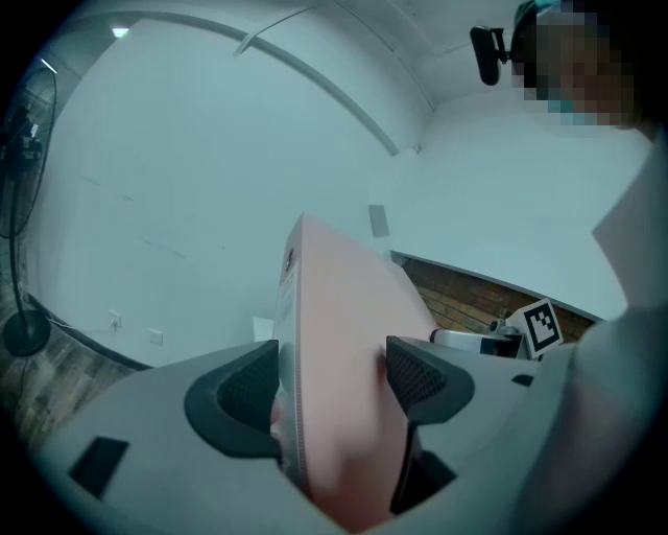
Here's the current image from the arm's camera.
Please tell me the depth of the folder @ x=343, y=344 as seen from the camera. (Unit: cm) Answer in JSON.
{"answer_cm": 8.7}
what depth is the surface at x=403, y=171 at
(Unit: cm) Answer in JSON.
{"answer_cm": 106.6}
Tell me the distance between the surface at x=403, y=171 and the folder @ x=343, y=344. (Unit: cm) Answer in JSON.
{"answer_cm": 136.3}
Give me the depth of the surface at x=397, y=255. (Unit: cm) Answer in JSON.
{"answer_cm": 106.3}
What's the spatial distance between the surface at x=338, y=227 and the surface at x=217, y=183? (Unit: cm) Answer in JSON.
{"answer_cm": 70.0}
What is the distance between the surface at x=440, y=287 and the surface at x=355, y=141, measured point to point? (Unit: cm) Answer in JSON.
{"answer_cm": 105.4}
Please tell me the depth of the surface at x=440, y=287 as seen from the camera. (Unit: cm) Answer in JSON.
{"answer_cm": 81.8}
